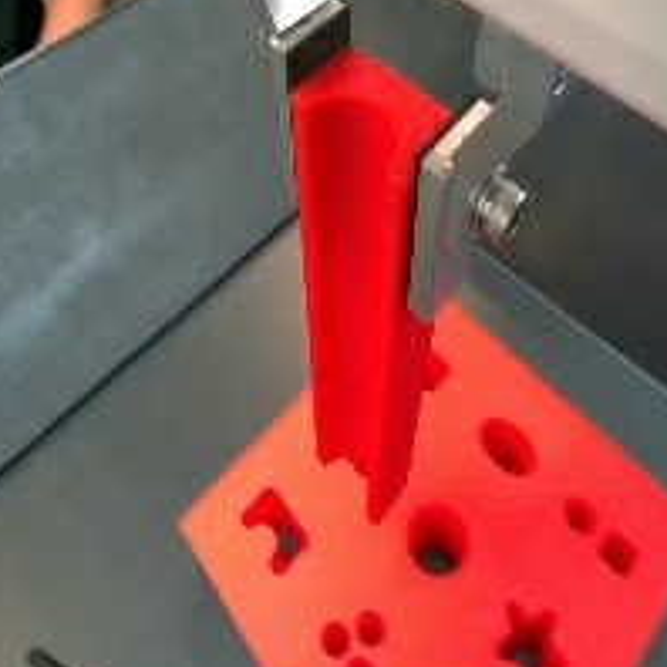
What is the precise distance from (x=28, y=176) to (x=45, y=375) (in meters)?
0.127

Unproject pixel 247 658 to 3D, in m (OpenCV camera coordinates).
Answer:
(-0.055, 0.156, 0.334)

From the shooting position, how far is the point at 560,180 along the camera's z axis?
1.343ft

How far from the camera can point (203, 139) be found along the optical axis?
508mm

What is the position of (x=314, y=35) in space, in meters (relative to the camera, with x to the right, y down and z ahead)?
(-0.004, -0.053, 0.125)

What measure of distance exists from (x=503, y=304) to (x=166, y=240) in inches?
12.06

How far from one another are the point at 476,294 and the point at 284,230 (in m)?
0.194

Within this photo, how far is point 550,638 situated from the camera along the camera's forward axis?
277mm

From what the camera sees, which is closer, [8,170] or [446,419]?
[446,419]

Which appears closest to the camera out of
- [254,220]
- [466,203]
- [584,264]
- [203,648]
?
[466,203]

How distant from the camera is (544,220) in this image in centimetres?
43.1

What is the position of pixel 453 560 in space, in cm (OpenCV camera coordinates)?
(7.8, 11.1, 33.8)

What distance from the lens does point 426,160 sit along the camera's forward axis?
0.357 ft

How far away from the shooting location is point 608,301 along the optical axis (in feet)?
1.343

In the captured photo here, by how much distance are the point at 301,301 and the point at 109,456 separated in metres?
0.186

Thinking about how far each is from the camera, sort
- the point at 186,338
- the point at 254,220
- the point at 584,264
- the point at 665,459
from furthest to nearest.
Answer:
the point at 254,220 → the point at 186,338 → the point at 584,264 → the point at 665,459

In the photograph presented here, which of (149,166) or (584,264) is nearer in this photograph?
(584,264)

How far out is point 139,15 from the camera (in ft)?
1.595

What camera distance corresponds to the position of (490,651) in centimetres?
27.6

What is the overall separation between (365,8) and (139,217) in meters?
0.260

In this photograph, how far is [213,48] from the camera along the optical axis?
51.5 cm

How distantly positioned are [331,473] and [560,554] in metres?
0.140
